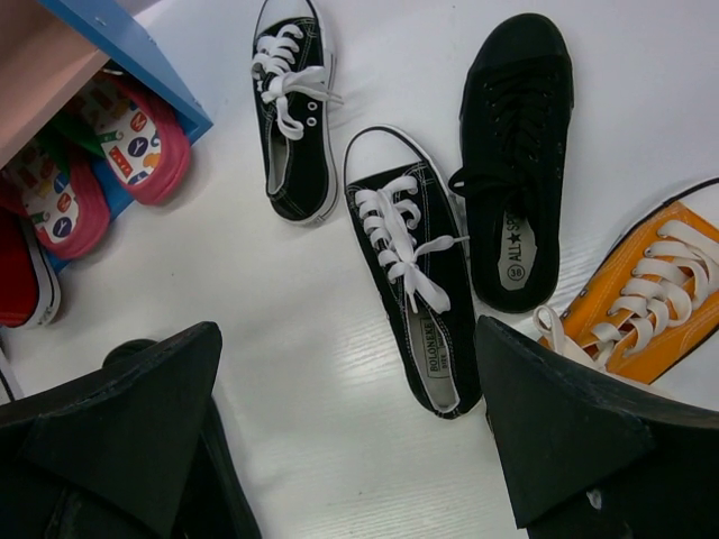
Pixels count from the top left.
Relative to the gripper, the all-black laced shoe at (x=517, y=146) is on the right.
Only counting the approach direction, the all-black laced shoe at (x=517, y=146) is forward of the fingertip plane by 18.2 centimeters.
